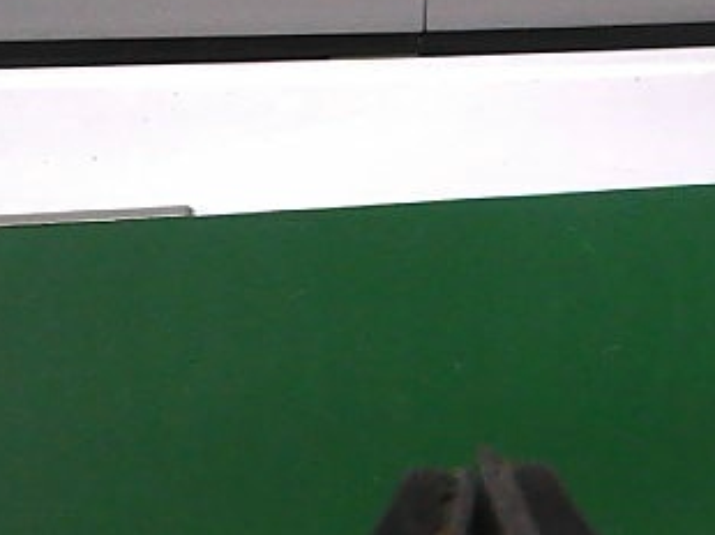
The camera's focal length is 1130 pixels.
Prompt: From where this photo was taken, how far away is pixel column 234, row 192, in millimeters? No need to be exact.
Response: The depth is 496 mm.

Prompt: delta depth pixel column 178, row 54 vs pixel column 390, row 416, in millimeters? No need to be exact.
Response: Approximately 235 mm.

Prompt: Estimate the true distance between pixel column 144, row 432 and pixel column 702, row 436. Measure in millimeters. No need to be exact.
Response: The distance is about 158 mm.

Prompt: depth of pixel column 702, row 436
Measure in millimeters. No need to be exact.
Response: It's roughly 318 mm from the lens.

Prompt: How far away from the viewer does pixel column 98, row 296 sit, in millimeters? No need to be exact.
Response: It's 361 mm away.

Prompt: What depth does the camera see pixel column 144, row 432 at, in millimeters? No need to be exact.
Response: Roughly 325 mm from the viewpoint.

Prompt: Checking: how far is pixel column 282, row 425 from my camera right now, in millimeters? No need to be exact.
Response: Roughly 326 mm.

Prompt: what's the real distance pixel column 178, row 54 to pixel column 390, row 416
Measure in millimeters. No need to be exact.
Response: I'd say 292 mm.

